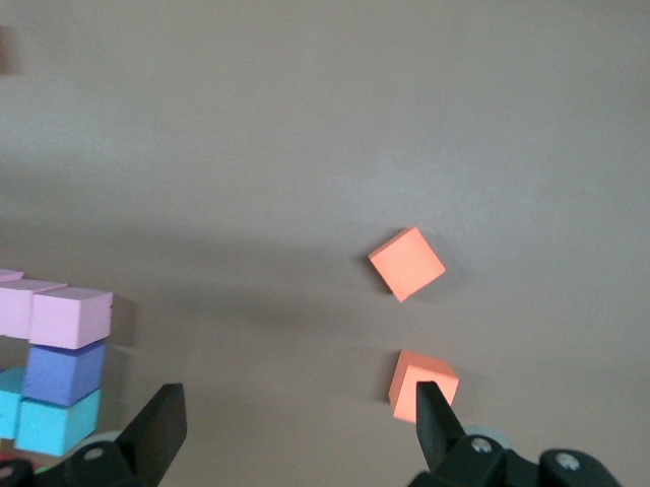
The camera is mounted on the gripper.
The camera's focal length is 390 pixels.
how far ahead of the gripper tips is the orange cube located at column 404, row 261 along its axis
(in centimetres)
27 cm
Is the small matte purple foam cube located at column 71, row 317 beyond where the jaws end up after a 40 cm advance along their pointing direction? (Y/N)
N
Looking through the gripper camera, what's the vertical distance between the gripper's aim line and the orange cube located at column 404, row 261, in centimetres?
Up by 1 cm
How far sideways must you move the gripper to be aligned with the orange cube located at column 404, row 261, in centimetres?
Right by 10 cm
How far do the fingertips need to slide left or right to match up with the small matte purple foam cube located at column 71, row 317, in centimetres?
Left by 29 cm
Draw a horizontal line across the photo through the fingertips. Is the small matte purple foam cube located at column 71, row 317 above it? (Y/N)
Y
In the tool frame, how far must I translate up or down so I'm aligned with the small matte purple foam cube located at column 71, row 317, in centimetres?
Down by 6 cm
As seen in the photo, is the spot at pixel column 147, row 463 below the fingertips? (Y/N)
Y
